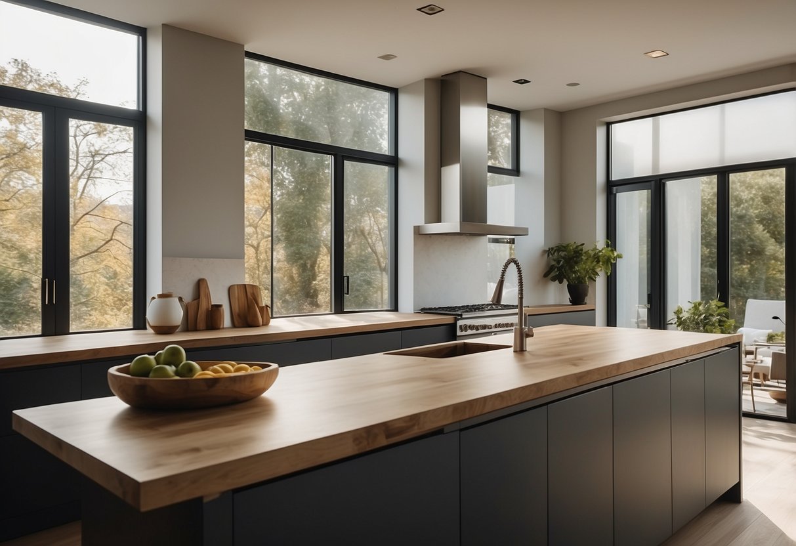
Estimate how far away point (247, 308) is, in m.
4.15
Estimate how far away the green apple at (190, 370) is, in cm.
154.6
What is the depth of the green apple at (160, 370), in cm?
152.0
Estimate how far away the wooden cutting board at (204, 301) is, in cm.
396.3
